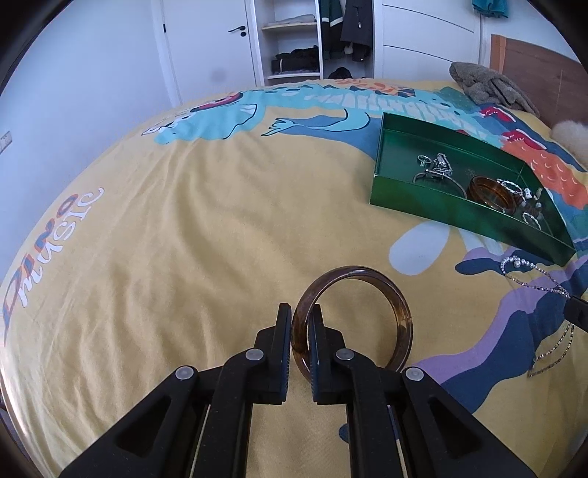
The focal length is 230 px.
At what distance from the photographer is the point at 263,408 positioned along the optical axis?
0.113 m

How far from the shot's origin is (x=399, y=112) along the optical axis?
1.264ft

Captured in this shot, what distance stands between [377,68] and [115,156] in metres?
1.410

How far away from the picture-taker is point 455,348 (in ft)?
0.393

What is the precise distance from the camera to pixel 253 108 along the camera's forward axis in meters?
0.466

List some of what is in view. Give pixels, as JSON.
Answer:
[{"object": "brown bangle", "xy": [397, 308]}]

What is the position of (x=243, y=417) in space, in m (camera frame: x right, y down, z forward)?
(-0.016, 0.047, 0.050)

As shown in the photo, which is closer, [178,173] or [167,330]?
[167,330]

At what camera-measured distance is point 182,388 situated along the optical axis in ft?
0.188

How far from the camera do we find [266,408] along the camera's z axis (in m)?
0.113

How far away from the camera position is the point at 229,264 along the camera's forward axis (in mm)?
179

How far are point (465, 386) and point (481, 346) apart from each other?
1.29 inches

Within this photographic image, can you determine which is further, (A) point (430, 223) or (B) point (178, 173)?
(B) point (178, 173)

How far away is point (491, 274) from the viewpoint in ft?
0.472

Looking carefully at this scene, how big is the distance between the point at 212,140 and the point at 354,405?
40.8 cm

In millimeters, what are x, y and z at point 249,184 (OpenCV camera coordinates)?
(-55, -74, 243)

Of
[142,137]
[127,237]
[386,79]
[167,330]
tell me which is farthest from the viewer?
[386,79]

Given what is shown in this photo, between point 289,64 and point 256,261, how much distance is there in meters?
1.599
